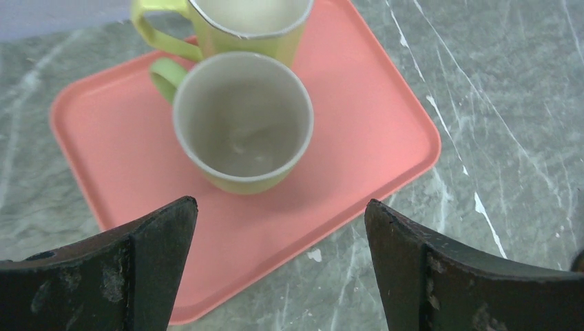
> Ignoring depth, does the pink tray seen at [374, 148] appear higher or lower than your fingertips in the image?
higher
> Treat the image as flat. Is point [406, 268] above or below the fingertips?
below
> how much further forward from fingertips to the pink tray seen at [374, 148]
0.119 metres
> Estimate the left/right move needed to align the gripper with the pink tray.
0.086 metres right
